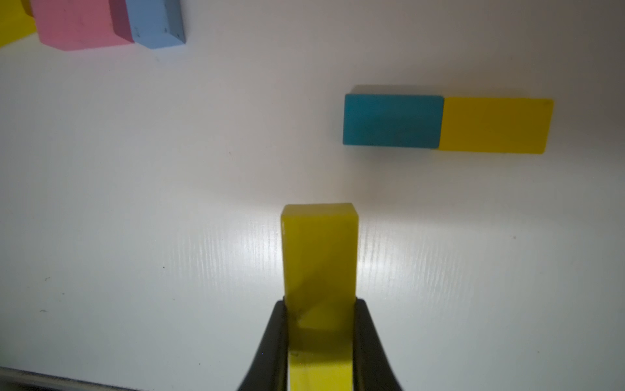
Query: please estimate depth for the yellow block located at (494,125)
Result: 13.4 cm.
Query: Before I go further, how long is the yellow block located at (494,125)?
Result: 6.2 cm.
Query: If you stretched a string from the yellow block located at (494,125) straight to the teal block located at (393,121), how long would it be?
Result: 6.1 cm.
